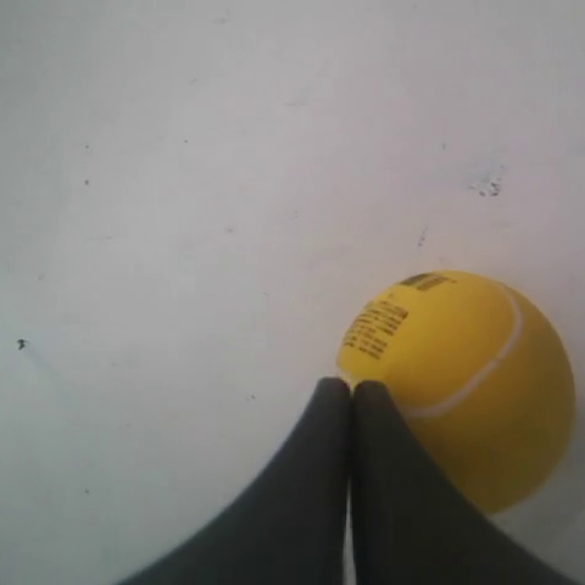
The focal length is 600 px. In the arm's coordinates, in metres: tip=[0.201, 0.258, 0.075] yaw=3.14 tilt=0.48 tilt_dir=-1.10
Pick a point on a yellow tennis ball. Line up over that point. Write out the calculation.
Yellow tennis ball: at (471, 362)
Spot straight below the gripper: (395, 385)
Error right in the picture ≈ 0.024 m
Error up in the picture ≈ 0.013 m
Picture right, in the arm's axes = (cos(yaw), sin(yaw)) = (cos(3.14), sin(3.14)) = (-1.000, 0.002)
Picture up, in the arm's axes = (-sin(yaw), cos(yaw)) = (-0.002, -1.000)
Move = error right · picture right + error up · picture up = 0.024 · (-1.000, 0.002) + 0.013 · (-0.002, -1.000) = (-0.024, -0.013) m
Goal = tip + move = (0.201, 0.258) + (-0.024, -0.013) = (0.177, 0.245) m
Distance to move = √((-0.024)² + (-0.013)²) = 0.027 m
Already lined up (within 0.02 m)? 0.027 ≥ 0.02, so no
